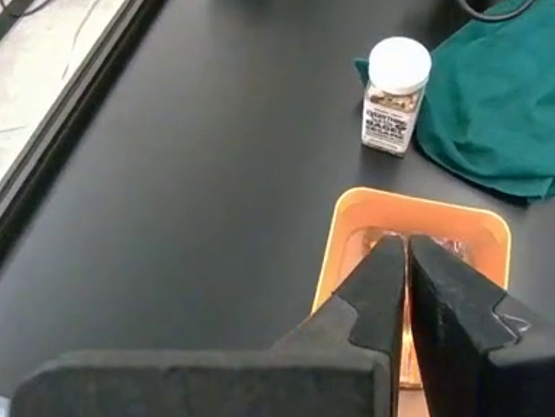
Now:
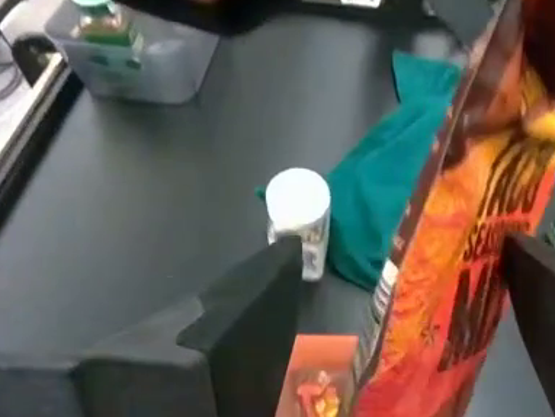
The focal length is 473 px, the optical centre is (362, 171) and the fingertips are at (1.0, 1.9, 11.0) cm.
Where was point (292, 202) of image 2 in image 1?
[394, 67]
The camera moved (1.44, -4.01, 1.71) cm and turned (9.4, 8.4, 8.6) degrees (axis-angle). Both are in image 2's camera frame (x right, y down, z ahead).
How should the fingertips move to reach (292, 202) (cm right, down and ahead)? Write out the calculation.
Same point in image 1: (394, 67)
Lens distortion: small
Corrected for the turn = (394, 67) rotated by (-9.4, -8.4, -8.6) degrees = (315, 148)
Shift in y = 148 - 202 = -54 px
Pixels from centre = 148 - 171 = -23 px
Depth = (focal length * move down - pixels from centre * move ahead) / shift = (473 * (-4.01) - (-23) * 1.71) / (-54) = (-1896.73 - (-39.33)) / (-54) = -1857.4 / (-54) = 34.4 cm
Right of the camera = (x - centre x) * depth / focal length = (292 - 362) * 34.4 / 473 = -5.1 cm
Down from the camera = (y - centre y) * depth / focal length = (202 - 171) * 34.4 / 473 = 2.3 cm
Offset = (right, down, depth) - fingertips = (-5.1, 2.3, 34.4) - (1.0, 1.9, 11.0) = (-6.1, 0.4, 23.4) cm
If I closed now, would that point be between the fingertips? no
